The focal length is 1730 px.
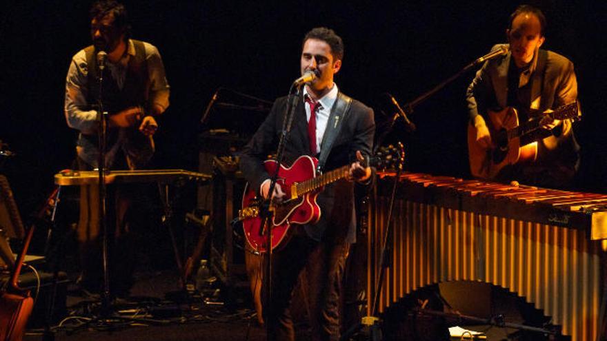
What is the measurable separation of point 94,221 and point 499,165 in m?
3.21

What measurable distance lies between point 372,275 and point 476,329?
1230 millimetres

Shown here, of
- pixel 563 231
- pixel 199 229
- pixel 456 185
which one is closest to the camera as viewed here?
pixel 563 231

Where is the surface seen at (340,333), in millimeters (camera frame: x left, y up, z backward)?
(-232, -1028, -10883)

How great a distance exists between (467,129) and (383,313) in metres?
2.50

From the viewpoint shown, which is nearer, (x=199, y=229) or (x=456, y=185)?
(x=456, y=185)

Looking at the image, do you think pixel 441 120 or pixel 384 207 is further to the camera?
pixel 441 120

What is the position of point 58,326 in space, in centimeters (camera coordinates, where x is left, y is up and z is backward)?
(166, -106, -1176)

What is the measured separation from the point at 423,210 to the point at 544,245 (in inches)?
63.7

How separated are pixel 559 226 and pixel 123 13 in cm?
526

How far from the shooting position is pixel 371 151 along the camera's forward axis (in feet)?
28.8

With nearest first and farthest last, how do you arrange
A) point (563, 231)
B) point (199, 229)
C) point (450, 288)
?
1. point (563, 231)
2. point (450, 288)
3. point (199, 229)

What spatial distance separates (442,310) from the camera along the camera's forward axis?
1195 centimetres

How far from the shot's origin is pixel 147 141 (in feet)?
43.3

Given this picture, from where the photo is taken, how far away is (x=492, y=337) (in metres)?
11.5

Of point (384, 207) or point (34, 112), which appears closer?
point (384, 207)

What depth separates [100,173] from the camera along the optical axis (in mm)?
11461

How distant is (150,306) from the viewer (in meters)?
12.9

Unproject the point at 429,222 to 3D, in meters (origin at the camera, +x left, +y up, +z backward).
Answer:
(-0.73, -0.31, -10.09)

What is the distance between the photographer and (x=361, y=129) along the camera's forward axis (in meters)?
8.80

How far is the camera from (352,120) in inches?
345

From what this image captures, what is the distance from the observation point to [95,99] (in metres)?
12.9

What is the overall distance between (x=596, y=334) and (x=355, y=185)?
8.34ft
